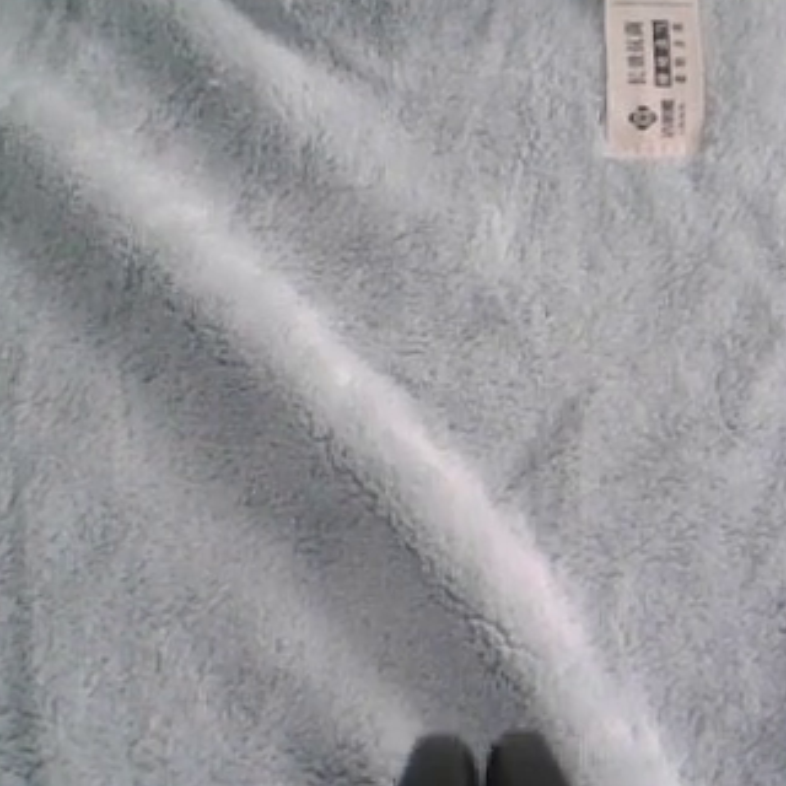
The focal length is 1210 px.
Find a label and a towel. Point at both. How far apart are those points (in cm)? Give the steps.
Label: pixel (654, 11), depth ≈ 26.8 cm
Towel: pixel (234, 404), depth ≈ 24.4 cm
Gap in the image plane ≈ 12.4 cm
Depth gap = 26.8 - 24.4 = 2.4 cm
Straight-line distance = sqrt(gap in the image plane^2 + depth gap^2) = sqrt(12.4^2 + 2.4^2) = 12.6 cm
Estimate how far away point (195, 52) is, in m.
0.267
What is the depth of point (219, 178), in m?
0.259
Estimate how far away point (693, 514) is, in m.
0.235
